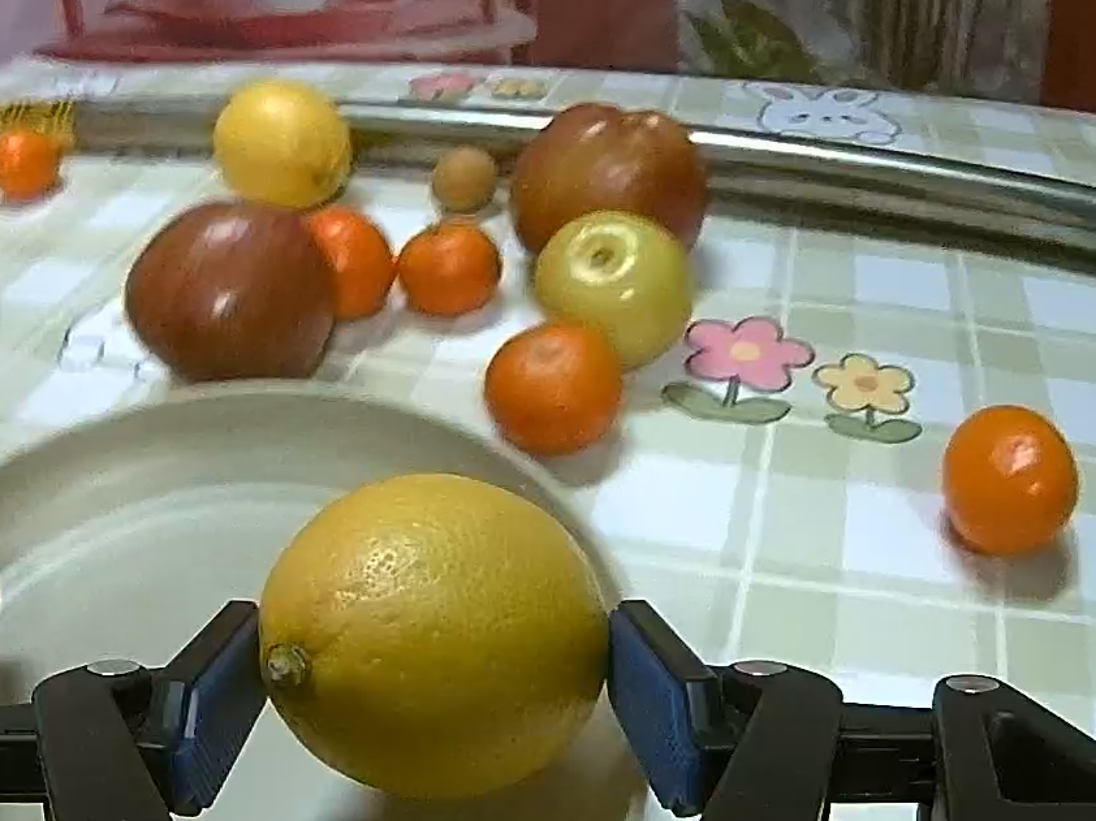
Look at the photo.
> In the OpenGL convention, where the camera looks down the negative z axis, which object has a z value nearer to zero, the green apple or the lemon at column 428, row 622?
The lemon.
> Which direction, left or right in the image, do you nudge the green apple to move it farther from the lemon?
Right.
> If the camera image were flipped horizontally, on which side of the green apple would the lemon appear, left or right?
Right.
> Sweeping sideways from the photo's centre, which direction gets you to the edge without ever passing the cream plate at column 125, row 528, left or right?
Right.
